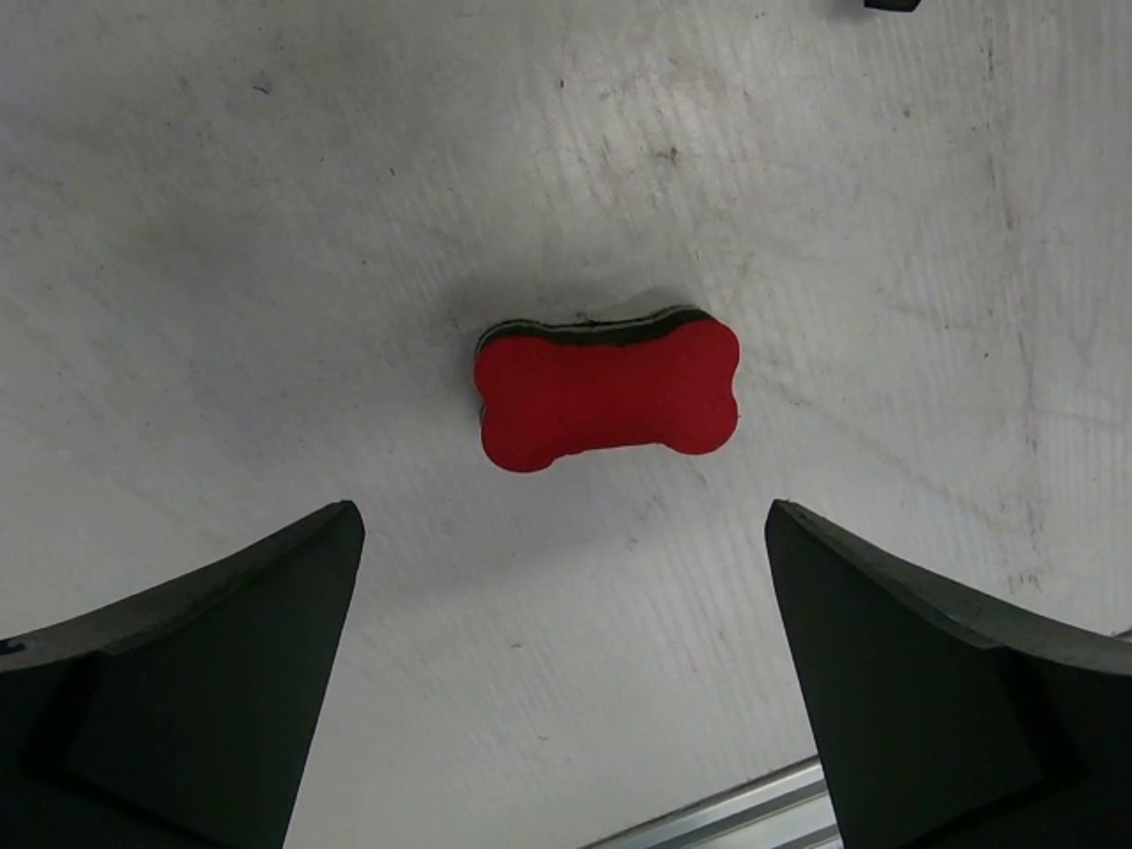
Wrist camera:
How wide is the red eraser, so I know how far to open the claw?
3.5 centimetres
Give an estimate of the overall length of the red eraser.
6.9 centimetres
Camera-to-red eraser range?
18.6 centimetres
